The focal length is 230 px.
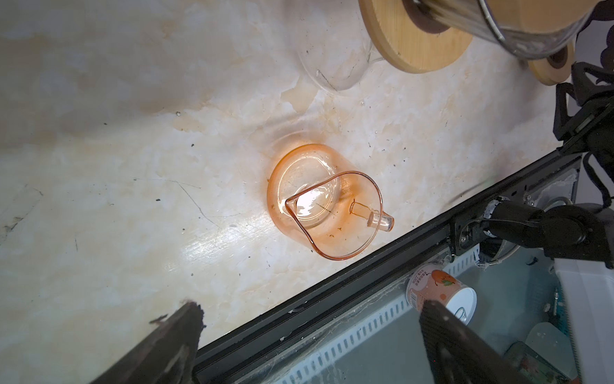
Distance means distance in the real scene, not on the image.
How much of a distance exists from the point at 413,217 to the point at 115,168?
36.6 centimetres

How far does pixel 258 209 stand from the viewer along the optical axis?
257mm

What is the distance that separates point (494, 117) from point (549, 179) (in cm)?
24.5

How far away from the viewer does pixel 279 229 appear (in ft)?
0.874

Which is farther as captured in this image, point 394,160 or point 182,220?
point 394,160

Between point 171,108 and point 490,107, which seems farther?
point 490,107

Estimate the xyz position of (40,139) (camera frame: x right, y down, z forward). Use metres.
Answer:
(-0.202, -0.037, 0.178)

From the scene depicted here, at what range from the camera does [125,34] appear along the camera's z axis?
18.2 centimetres

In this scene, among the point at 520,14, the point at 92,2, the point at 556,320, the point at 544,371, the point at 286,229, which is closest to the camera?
the point at 520,14

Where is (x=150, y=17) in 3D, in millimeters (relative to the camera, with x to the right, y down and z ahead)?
(-126, -131, 185)

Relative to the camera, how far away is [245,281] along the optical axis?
271 millimetres

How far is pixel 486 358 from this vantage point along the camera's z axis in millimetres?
65

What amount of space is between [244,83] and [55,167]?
16.3 centimetres

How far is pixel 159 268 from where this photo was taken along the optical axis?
232 mm

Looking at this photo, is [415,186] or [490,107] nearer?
[415,186]

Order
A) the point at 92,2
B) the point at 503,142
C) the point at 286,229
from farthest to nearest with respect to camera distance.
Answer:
1. the point at 503,142
2. the point at 286,229
3. the point at 92,2

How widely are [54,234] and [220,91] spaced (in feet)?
0.579

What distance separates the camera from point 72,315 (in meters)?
0.214

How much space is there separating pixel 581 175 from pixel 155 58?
0.841 metres

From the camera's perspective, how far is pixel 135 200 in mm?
211

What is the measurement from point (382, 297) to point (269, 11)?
376mm

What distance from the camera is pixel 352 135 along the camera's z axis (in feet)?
0.920

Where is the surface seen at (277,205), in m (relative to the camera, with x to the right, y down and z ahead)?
(-0.032, 0.013, 0.260)
